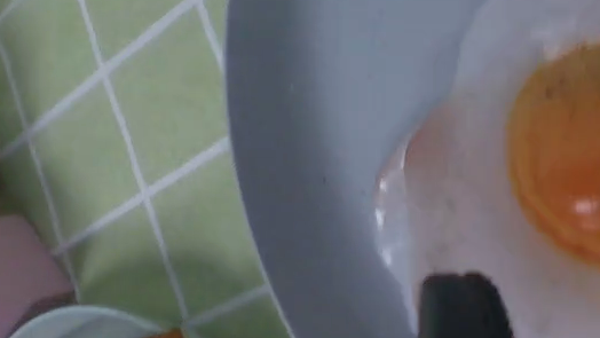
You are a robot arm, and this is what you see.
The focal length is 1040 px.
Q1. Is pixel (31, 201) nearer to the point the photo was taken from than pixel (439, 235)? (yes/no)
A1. no

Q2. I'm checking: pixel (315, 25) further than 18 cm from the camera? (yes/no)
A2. yes

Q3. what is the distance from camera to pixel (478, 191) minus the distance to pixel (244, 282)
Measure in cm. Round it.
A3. -8 cm

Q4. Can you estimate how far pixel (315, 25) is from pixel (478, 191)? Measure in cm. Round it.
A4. 7 cm

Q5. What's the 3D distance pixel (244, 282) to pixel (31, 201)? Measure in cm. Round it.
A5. 10 cm

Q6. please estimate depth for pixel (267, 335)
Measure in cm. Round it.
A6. 28 cm

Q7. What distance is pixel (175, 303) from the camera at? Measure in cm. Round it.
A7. 31 cm

